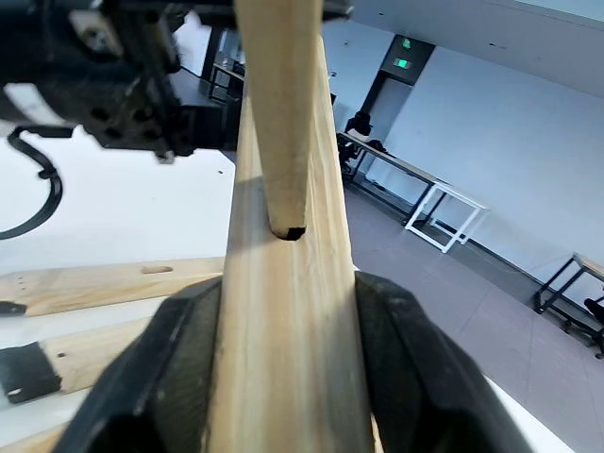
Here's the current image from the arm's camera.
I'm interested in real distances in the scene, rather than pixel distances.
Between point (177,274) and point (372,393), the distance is 28 centimeters.
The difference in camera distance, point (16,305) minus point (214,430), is 15 centimeters.
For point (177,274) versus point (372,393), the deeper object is point (177,274).
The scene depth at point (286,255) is 9 centimeters.
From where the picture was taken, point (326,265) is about 9 centimeters away.
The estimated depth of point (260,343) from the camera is 8 centimeters.
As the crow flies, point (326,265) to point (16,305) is 27 centimeters.
